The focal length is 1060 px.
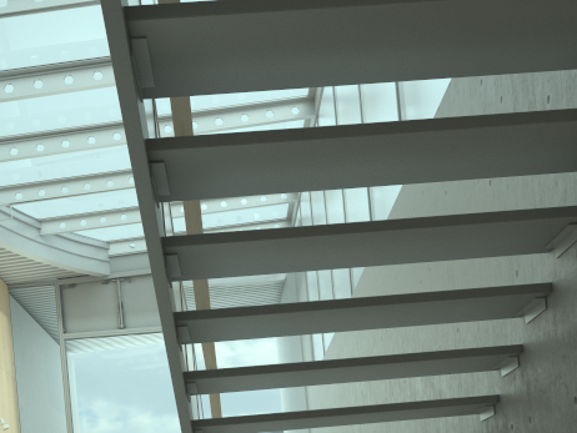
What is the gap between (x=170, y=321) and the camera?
4.13 metres

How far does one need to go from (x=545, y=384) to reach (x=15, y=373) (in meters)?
14.2

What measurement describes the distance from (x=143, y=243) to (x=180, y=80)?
48.8 ft

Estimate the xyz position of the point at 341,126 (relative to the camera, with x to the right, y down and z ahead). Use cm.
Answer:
(16, -26, 347)

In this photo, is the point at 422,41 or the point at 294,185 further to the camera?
the point at 294,185

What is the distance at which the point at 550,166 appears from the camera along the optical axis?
12.8ft

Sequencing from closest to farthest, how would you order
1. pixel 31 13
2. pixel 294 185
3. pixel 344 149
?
pixel 344 149, pixel 294 185, pixel 31 13

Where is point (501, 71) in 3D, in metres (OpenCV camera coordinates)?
(0.65, -0.42, 3.52)

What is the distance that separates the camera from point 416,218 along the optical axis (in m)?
3.91

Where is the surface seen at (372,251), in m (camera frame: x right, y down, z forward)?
(0.32, 0.13, 4.13)

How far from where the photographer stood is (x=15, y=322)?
17.6m

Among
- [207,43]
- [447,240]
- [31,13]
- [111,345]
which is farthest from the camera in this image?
[111,345]

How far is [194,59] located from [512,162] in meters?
1.21

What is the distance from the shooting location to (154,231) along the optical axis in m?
3.65

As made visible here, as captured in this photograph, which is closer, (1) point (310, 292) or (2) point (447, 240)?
(2) point (447, 240)

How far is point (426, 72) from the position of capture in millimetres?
3474

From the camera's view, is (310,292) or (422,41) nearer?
(422,41)

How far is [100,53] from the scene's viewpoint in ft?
37.2

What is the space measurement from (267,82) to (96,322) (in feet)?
48.4

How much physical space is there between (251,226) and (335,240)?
14.3 metres

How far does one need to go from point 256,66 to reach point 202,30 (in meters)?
0.28

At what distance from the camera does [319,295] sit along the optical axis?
47.5ft

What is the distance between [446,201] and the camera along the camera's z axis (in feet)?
20.6
